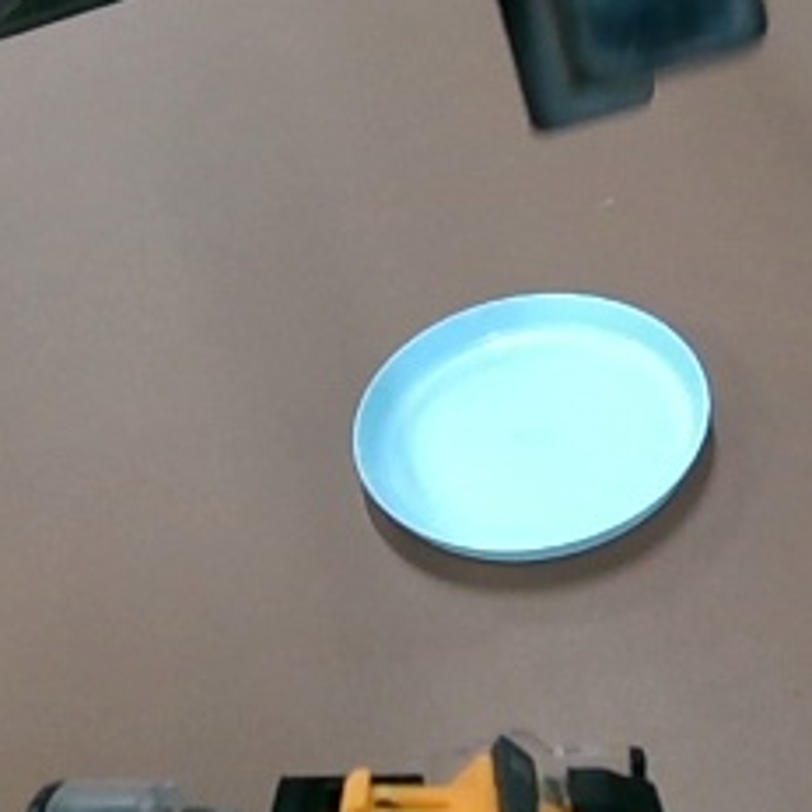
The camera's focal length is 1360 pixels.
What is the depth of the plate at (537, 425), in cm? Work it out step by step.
True size ≈ 18.3 cm
Edges: (355, 427), (705, 427)
Size in the image = 705 − 355 = 350 px
Distance = focal length × true size / size in the image = 1360 × 18.3 / 350 = 71.1 cm
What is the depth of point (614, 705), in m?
0.596
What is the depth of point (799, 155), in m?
0.849
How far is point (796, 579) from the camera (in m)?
0.625
